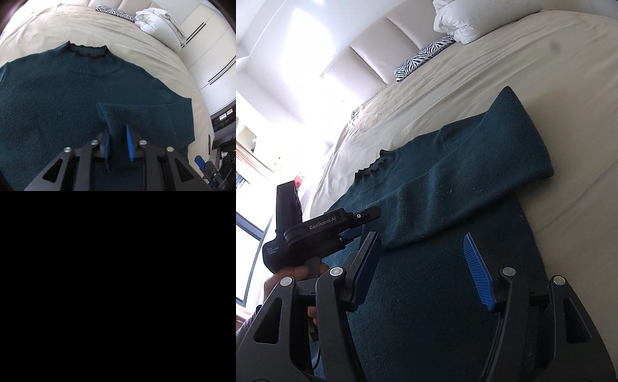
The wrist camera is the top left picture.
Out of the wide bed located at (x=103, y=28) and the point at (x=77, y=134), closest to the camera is the point at (x=77, y=134).
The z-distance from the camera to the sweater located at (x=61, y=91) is 115mm.
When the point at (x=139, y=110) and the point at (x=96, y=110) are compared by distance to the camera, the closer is the point at (x=96, y=110).
